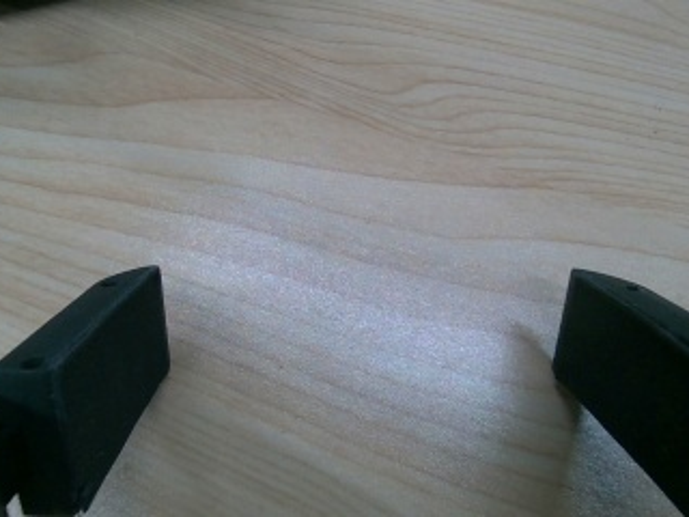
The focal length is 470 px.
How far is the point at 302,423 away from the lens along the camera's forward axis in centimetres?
12.6

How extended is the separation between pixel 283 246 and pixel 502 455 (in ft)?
0.29

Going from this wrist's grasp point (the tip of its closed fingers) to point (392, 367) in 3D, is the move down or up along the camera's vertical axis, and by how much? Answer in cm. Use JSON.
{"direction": "down", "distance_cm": 2.5}

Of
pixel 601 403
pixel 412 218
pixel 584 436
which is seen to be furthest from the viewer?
pixel 412 218

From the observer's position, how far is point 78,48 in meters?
0.20

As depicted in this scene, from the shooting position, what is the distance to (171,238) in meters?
0.15

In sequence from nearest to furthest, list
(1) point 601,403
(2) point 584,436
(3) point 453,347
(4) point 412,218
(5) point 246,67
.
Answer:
(1) point 601,403
(2) point 584,436
(3) point 453,347
(4) point 412,218
(5) point 246,67

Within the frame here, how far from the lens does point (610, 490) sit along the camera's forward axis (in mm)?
103

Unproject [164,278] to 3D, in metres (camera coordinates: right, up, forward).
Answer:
(-0.056, -0.006, 0.142)

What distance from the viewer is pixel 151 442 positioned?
0.10m

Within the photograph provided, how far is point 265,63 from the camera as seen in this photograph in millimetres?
198

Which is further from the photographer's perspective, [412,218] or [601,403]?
[412,218]

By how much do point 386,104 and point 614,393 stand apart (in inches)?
5.42

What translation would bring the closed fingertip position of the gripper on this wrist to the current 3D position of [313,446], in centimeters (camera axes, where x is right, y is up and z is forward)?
(-1.1, -4.3, 1.1)

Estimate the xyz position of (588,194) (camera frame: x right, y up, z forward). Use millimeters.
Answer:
(88, 23, 173)

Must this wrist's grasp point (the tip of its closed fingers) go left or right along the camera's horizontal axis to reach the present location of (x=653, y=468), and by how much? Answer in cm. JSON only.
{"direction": "right", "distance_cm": 4.8}

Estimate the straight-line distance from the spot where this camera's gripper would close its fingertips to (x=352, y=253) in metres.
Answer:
0.04

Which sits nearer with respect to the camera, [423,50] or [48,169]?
[48,169]

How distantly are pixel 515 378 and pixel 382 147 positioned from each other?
0.09 m

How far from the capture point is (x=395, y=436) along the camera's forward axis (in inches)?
4.98

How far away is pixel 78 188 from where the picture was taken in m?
0.16

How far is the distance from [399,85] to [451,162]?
1.75 inches

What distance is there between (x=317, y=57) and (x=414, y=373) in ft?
0.46

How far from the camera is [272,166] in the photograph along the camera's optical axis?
170 mm

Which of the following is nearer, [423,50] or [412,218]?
[412,218]

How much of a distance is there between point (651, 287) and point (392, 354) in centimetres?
8.8

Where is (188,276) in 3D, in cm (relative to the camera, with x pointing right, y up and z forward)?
(-4.9, -0.6, 14.5)
